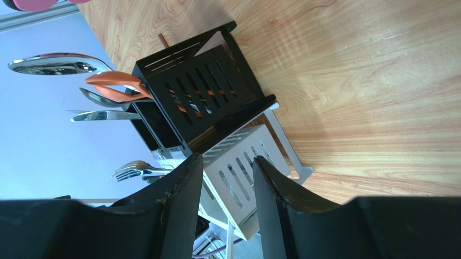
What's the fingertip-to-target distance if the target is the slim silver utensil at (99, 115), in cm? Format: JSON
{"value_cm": 28.7}
